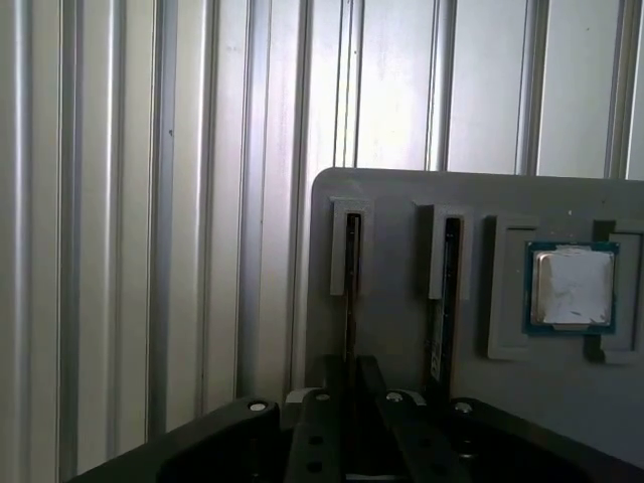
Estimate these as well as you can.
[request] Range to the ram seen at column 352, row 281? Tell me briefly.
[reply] 16.0 cm from the camera.
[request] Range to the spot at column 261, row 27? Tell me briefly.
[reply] 16.9 cm from the camera.
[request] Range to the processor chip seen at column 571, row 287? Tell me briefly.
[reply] 15.5 cm from the camera.
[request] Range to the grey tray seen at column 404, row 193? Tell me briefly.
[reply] 16.4 cm from the camera.
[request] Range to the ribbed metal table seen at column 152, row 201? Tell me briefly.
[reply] 17.2 cm from the camera.
